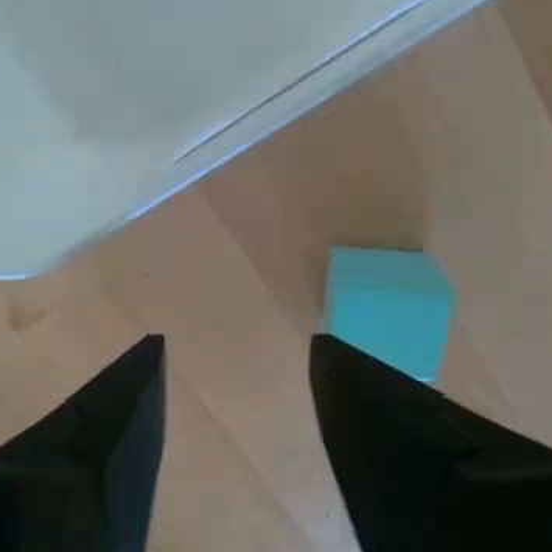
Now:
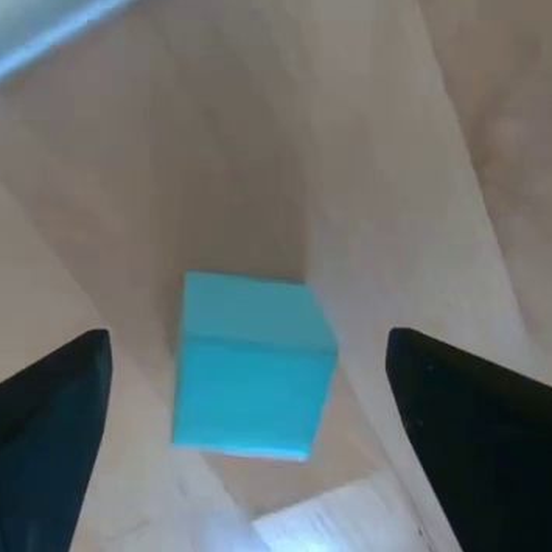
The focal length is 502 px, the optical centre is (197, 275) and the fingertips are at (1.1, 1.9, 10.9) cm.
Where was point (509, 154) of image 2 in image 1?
out of view
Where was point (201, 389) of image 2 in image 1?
[348, 320]
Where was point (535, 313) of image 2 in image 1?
out of view
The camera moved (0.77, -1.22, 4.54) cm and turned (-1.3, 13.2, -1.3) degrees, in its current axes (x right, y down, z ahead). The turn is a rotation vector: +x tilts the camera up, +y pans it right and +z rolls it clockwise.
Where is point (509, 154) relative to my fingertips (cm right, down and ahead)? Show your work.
In image 1: out of view, so can't triangulate
Estimated depth ≈ 10.9 cm
Right of the camera = (x - centre x) × depth / focal length = (509 - 197) × 10.9 / 502 = 6.8 cm
Down from the camera = (y - centre y) × depth / focal length = (154 - 275) × 10.9 / 502 = -2.6 cm
From the fingertips = (right, down, depth) - fingertips = (6.8, -2.6, 10.9) - (1.1, 1.9, 10.9) = (5.7, -4.5, 0.0) cm
Would closing now pinch that exact spot? no
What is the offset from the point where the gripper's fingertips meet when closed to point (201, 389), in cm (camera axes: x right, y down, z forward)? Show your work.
In image 1: (348, 320)
Lens distortion: small
Corrected for the turn = (348, 320) rotated by (1.3, -13.2, 1.3) degrees = (227, 309)
Shift in y = 309 - 389 = -80 px
Pixels from centre = 309 - 275 = 34 px
Depth = (focal length × move down - pixels from centre × move ahead) / shift = (502 × (-1.22) - 34 × 4.54) / (-80) = (-612.44 - 154.36) / (-80) = -766.8 / (-80) = 9.6 cm
Right of the camera = (x - centre x) × depth / focal length = (201 - 197) × 9.6 / 502 = 0.1 cm
Down from the camera = (y - centre y) × depth / focal length = (389 - 275) × 9.6 / 502 = 2.2 cm
From the fingertips = (right, down, depth) - fingertips = (0.1, 2.2, 9.6) - (1.1, 1.9, 10.9) = (-1.0, 0.3, -1.3) cm
Would closing now pinch that exact spot? yes
